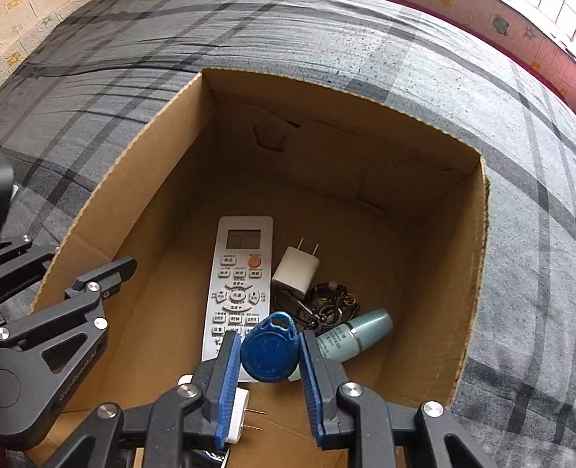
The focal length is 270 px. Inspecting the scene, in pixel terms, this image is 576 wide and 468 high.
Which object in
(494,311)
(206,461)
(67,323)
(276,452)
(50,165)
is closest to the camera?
(67,323)

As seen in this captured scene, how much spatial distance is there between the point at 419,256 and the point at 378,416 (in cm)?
17.9

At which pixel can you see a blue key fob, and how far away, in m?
[270,353], 0.107 m

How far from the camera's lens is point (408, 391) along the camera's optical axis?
125 mm

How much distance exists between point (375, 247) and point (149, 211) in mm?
188

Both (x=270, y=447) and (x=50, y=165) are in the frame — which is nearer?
(x=270, y=447)

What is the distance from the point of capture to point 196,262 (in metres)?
0.225

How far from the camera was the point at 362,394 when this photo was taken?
70mm

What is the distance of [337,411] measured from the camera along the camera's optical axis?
0.067 meters

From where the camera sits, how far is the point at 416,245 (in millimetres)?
230

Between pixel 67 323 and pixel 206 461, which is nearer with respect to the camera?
pixel 67 323

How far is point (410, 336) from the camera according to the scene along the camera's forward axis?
16.4 centimetres

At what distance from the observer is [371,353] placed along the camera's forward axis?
0.193 m

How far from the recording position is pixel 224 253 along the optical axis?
0.212 meters

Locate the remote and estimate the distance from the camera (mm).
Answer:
(237,280), 197 mm

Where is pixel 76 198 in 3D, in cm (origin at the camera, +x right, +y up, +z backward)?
(-25.8, 5.4, -26.1)

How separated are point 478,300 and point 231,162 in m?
0.241

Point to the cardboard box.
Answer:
(429, 272)

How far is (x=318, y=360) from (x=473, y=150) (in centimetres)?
16.1

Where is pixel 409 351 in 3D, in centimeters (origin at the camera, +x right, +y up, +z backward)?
(8.1, -7.4, -15.5)
